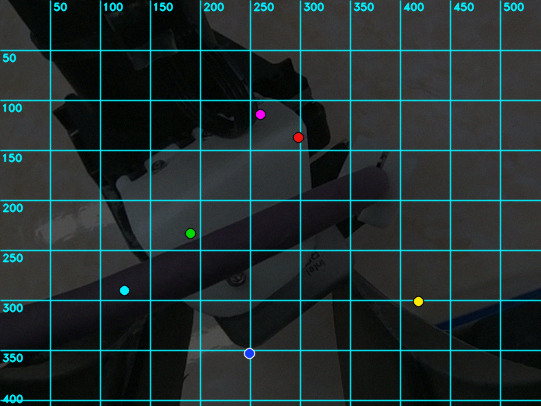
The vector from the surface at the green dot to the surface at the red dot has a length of 37 millimetres.
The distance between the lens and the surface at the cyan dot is 78 millimetres.
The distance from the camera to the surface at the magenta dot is 133 millimetres.
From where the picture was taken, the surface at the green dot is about 113 millimetres away.
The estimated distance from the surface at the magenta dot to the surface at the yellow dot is 171 millimetres.
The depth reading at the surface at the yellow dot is 253 millimetres.
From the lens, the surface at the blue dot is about 250 millimetres away.
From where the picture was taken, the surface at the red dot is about 117 millimetres away.
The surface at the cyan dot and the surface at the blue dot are 186 millimetres apart.
